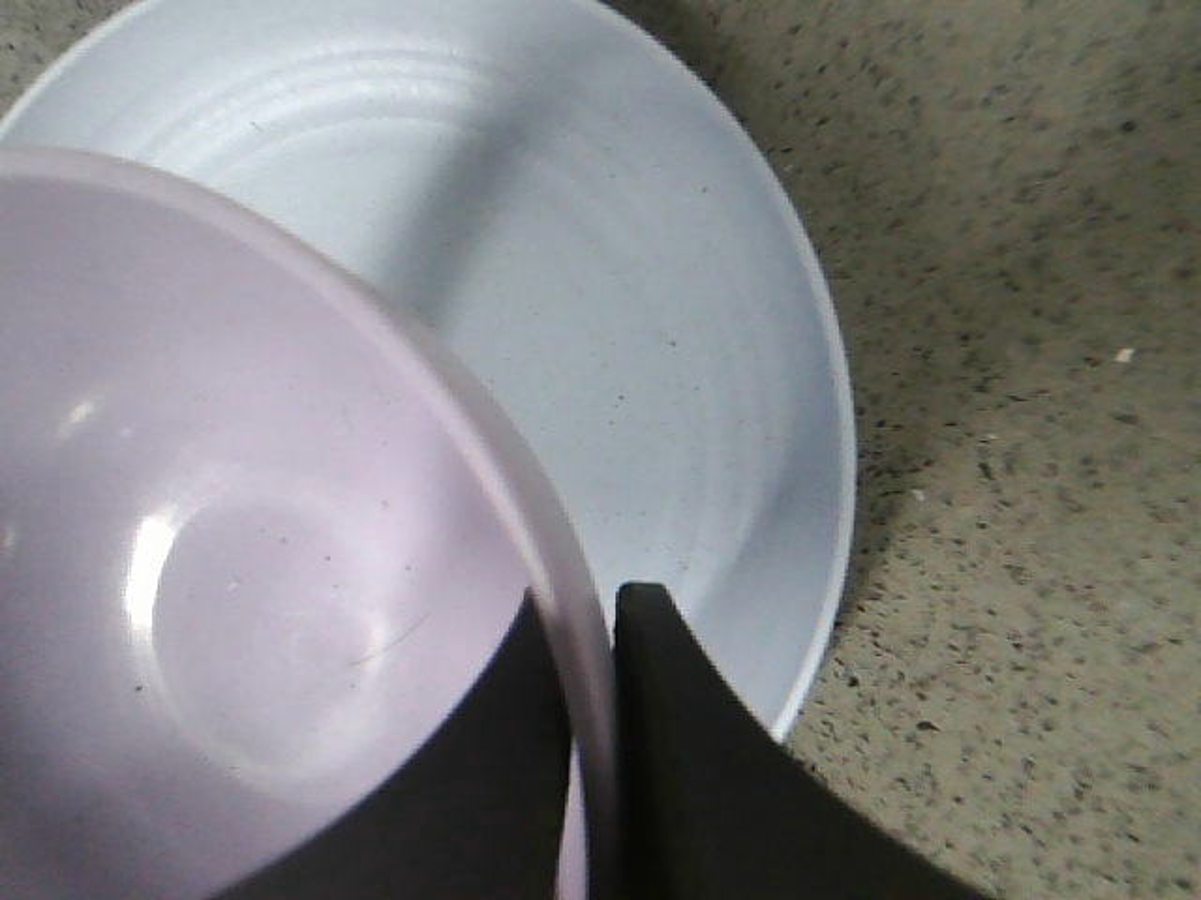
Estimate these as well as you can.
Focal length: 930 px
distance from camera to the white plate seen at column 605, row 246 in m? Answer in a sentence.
The distance from the camera to the white plate seen at column 605, row 246 is 0.210 metres.
